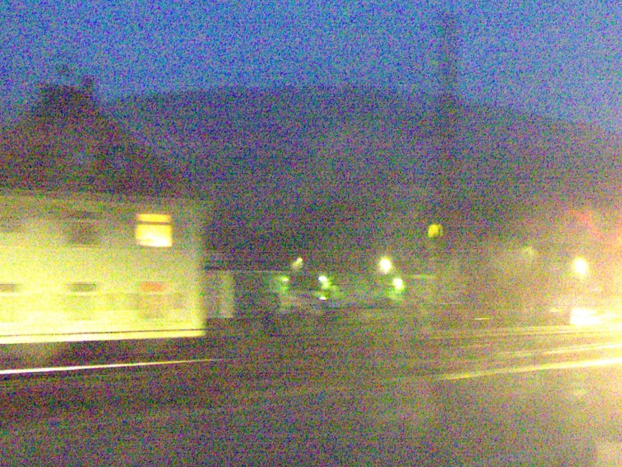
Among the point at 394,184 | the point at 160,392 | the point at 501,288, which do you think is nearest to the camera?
the point at 160,392

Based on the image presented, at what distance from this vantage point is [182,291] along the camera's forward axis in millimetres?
37187

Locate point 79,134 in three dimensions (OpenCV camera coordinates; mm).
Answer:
(-12314, -5029, 37401)

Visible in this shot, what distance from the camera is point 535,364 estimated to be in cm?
1212

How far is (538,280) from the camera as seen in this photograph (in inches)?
2787

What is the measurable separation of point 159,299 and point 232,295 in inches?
190

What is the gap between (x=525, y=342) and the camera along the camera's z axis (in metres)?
14.2

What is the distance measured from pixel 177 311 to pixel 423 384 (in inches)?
1105

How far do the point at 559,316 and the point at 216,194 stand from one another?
84.2 ft

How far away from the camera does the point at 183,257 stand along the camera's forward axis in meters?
37.4

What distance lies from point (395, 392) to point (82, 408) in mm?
4059

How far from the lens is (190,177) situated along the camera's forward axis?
1485 inches

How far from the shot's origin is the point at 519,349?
1436 centimetres

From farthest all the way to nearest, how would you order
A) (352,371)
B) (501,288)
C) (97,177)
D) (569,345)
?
(501,288)
(97,177)
(569,345)
(352,371)

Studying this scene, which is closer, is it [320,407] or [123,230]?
[320,407]

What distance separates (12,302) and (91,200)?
612 centimetres

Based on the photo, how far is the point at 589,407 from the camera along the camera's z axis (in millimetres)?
7777

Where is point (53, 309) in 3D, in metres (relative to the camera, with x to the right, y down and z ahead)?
(-12.73, 3.63, 34.23)

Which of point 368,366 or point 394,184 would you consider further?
point 394,184

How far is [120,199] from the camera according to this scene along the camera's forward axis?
118 ft

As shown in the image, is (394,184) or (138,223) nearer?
(394,184)

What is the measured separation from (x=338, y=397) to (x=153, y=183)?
29.4m

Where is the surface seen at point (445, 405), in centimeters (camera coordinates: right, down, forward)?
(162, 198, 793)
